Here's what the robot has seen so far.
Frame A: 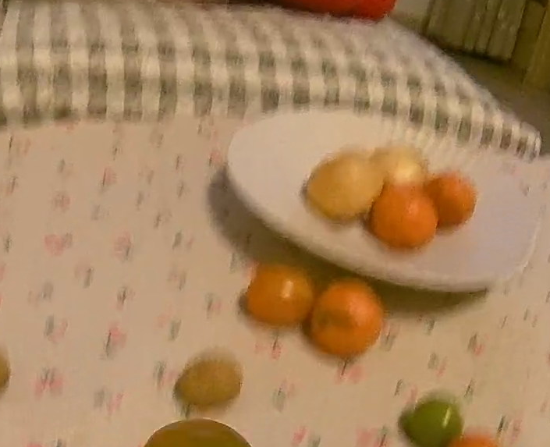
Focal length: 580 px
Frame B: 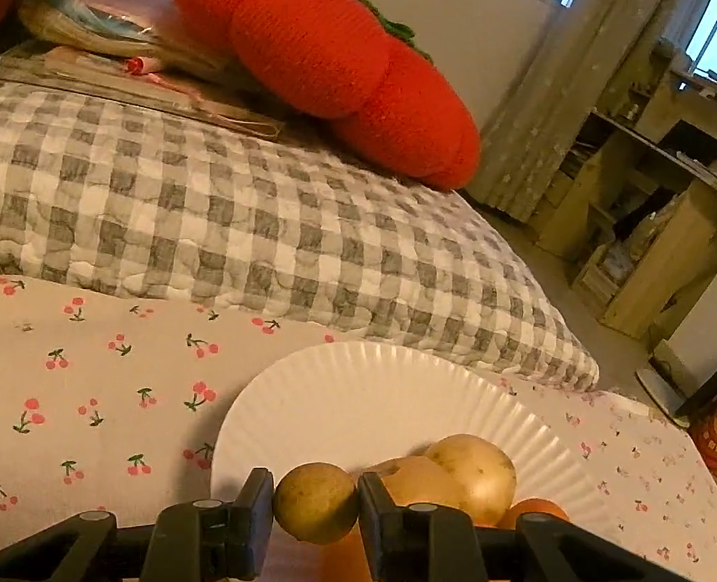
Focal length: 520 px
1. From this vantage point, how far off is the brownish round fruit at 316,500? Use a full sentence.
Along the camera's viewing axis, the brownish round fruit at 316,500 is 13.0 centimetres out.
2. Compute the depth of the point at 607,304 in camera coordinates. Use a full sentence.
In this image, the depth of the point at 607,304 is roughly 182.9 centimetres.
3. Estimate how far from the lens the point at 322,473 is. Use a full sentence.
The estimated depth of the point at 322,473 from the camera is 13.6 centimetres.
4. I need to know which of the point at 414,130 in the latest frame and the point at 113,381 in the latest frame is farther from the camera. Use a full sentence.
Out of the point at 414,130 in the latest frame and the point at 113,381 in the latest frame, the one further from the camera is the point at 414,130 in the latest frame.
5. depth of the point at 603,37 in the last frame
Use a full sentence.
In camera coordinates, the point at 603,37 in the last frame has a depth of 191.2 centimetres.
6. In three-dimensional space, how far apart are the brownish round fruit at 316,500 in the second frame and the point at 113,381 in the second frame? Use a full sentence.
In the real scene, the brownish round fruit at 316,500 in the second frame and the point at 113,381 in the second frame are separated by 14.0 centimetres, point to point.
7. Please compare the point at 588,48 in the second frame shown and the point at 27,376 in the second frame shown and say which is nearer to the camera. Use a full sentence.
Checking the point at 588,48 in the second frame shown against the point at 27,376 in the second frame shown, the one with less depth is the point at 27,376 in the second frame shown.
